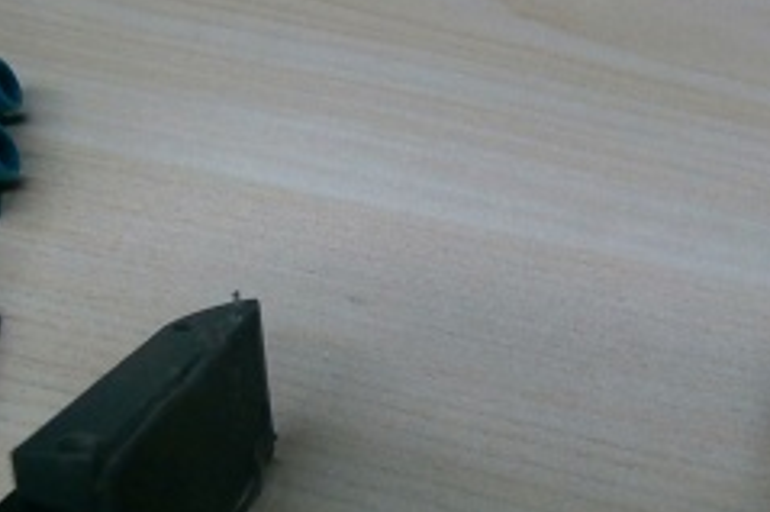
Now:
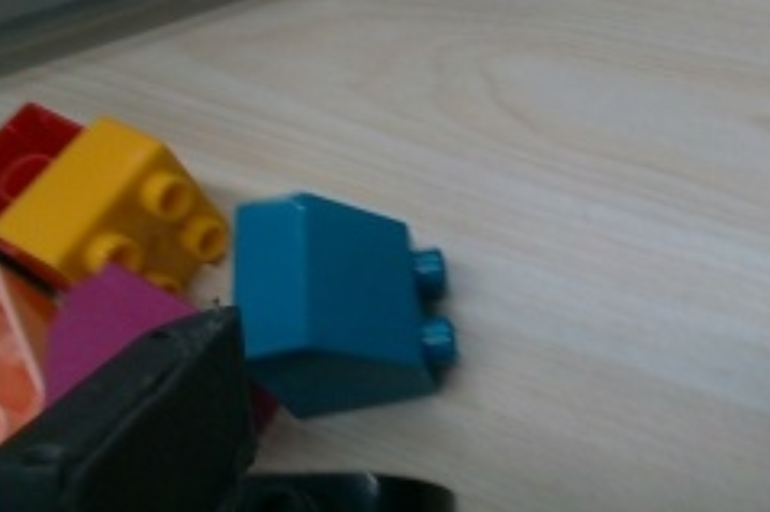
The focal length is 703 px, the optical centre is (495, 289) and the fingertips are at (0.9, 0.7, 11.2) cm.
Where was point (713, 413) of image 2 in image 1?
[307, 209]
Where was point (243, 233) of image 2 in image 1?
out of view
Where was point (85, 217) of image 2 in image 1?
out of view
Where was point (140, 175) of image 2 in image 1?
out of view
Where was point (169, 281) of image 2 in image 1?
out of view
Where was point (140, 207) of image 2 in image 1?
out of view
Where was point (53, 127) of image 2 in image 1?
out of view
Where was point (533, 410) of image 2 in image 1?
[106, 224]
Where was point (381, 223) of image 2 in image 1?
out of view
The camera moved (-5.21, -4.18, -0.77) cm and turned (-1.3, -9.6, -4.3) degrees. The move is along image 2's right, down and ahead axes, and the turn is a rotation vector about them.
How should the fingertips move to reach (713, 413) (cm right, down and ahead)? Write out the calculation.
In image 1: (307, 209)
Lens distortion: small
Corrected for the turn = (307, 209) rotated by (1.3, 9.6, 4.3) degrees = (435, 186)
Disparity in x = 435 − 713 = -278 px
Pixels from centre = 435 − 495 = -60 px
Depth = (focal length × move right − pixels from centre × move ahead) / disparity = (703 × (-5.21) − (-60) × (-0.77)) / (-278) = (-3662.63 − 46.2) / (-278) = -3708.83 / (-278) = 13.3 cm
Right of the camera = (x − centre x) × depth / focal length = (713 − 495) × 13.3 / 703 = 4.1 cm
Down from the camera = (y − centre y) × depth / focal length = (413 − 289) × 13.3 / 703 = 2.3 cm
From the fingertips = (right, down, depth) − fingertips = (4.1, 2.3, 13.3) − (0.9, 0.7, 11.2) = (3.2, 1.6, 2.1) cm
Would closing now pinch that exact spot? no
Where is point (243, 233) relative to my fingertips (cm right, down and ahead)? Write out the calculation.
In image 1: out of view, so can't triangulate
Depth by eye ≈ 12.3 cm
Right of the camera = (x − centre x) × depth / focal length = (243 − 495) × 12.3 / 703 = -4.4 cm
Down from the camera = (y − centre y) × depth / focal length = (233 − 289) × 12.3 / 703 = -1.0 cm
From the fingertips = (right, down, depth) − fingertips = (-4.4, -1.0, 12.3) − (0.9, 0.7, 11.2) = (-5.3, -1.7, 1.1) cm
Would closing now pinch that exact spot? no
